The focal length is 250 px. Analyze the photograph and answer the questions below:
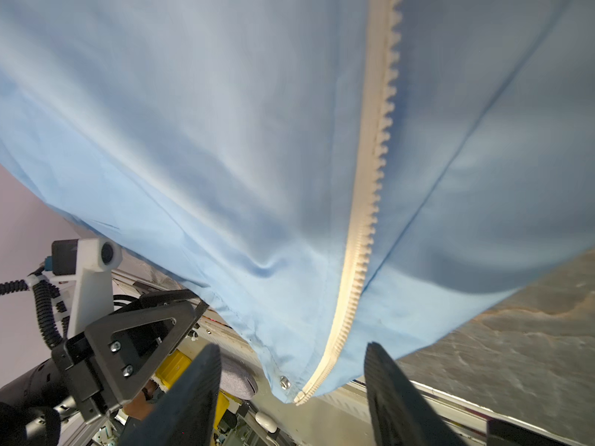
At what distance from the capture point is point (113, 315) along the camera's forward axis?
20.3 cm

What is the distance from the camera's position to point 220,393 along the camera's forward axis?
72.2 cm

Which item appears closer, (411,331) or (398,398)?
(398,398)

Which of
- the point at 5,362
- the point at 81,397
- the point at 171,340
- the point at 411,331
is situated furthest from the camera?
the point at 5,362

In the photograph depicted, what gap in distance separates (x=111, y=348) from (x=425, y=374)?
0.236 metres

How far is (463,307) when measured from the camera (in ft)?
0.341

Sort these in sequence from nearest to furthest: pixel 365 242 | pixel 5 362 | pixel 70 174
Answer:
pixel 365 242 < pixel 70 174 < pixel 5 362

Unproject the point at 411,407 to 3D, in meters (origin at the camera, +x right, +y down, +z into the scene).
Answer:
(0.028, 0.042, 0.063)

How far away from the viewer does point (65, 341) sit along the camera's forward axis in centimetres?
19.4

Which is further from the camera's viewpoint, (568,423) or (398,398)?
(568,423)

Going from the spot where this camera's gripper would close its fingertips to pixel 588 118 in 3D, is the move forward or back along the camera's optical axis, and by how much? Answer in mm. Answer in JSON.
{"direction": "back", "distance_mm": 34}

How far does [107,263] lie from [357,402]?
28.2 centimetres

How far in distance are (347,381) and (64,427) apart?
236 millimetres

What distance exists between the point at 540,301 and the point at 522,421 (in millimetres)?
105

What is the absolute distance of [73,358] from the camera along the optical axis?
0.619 feet

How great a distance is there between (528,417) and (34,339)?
0.853m

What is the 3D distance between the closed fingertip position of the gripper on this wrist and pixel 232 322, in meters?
0.147

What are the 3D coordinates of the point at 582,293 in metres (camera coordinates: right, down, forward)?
(0.106, 0.024, 0.096)

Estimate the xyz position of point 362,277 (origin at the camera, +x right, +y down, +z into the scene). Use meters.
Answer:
(0.030, 0.023, 0.117)

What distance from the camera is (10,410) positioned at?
0.184m

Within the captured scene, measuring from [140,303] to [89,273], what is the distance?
0.052 metres

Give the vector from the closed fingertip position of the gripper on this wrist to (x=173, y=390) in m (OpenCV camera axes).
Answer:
(-0.032, -0.004, -0.025)

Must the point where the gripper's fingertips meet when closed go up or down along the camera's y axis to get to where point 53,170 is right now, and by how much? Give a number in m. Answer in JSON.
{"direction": "up", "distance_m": 0.080}

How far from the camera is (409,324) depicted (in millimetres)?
124

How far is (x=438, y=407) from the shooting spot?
0.197m

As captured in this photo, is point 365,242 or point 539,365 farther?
point 539,365

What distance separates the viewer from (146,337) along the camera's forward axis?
0.221 meters
